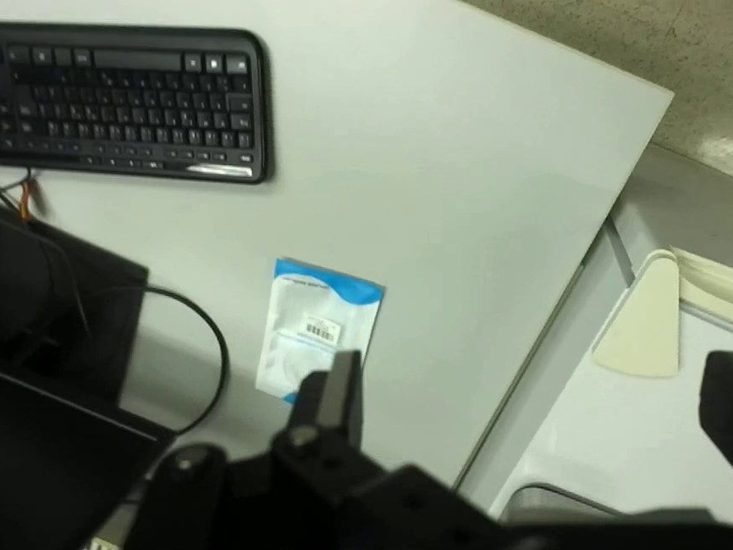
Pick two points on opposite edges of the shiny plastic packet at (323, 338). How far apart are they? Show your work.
True size ≈ 13.6 cm
Opposite edges: (265, 323), (366, 350)
Size in pixels = √((366 - 265)² + (350 - 323)²) = 105 px
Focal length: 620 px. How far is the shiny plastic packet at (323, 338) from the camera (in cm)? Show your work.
Distance = focal length · true size / size in pixels = 620 · 13.6 / 105 = 80.3 cm
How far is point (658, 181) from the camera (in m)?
0.872
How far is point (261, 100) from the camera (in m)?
0.674
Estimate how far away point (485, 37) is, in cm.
62.4
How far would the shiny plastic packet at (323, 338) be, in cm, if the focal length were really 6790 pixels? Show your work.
Distance = focal length · true size / size in pixels = 6790 · 13.6 / 105 = 879.5 cm
